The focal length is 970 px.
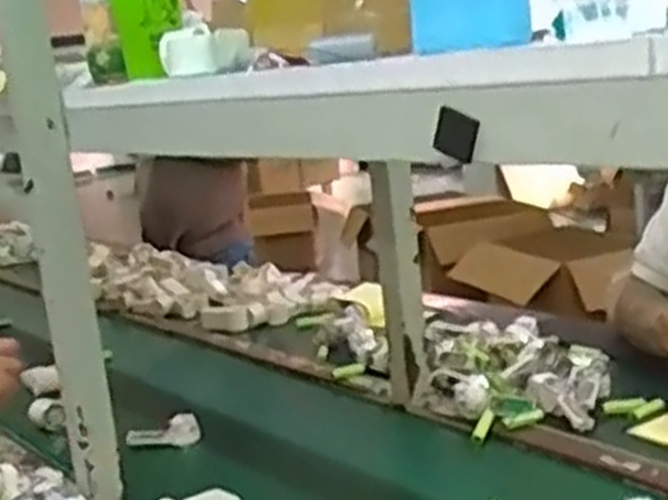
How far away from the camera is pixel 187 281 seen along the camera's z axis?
2.099 m

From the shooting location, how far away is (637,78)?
16.89 inches

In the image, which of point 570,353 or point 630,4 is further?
point 570,353

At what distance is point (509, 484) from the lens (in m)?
1.099

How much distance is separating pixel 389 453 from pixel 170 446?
286mm

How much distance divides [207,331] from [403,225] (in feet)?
2.271

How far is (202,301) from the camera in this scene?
1.989m

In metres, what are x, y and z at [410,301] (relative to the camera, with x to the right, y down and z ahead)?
(0.098, 0.066, 1.250)

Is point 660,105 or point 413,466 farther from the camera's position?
point 413,466

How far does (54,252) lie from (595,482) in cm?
62.5

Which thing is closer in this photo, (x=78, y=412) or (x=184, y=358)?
(x=78, y=412)

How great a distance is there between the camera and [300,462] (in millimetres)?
1147

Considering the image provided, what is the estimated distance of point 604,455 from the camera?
1054 mm

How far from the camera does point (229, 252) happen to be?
108.05 inches

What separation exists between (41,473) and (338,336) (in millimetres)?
618

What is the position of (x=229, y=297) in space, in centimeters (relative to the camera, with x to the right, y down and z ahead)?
(-21.7, 9.9, 200.1)

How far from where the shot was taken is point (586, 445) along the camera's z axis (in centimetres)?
108.0

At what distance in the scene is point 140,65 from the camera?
2.940 ft

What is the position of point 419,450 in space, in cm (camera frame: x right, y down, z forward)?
(10.8, 25.6, 122.5)

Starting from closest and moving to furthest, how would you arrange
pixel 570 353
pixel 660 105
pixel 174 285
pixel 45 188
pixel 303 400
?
pixel 660 105 → pixel 45 188 → pixel 570 353 → pixel 303 400 → pixel 174 285

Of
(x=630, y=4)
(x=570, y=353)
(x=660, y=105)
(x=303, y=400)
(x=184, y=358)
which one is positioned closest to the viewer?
(x=660, y=105)

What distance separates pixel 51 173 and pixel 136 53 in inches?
7.49

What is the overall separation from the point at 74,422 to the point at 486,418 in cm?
48.8
